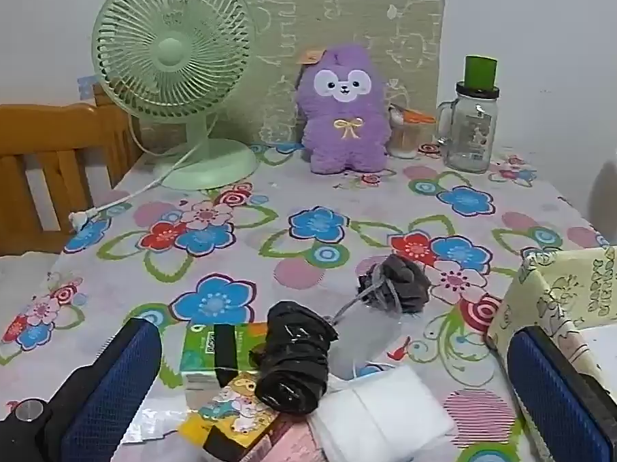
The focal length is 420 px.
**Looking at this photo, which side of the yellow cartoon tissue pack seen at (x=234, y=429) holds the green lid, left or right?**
right

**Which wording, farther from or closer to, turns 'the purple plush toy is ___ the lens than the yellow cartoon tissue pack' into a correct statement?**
farther from

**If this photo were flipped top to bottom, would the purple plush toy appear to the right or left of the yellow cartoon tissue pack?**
right

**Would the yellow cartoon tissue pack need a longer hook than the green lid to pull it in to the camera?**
no

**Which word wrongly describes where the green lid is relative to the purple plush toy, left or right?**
left

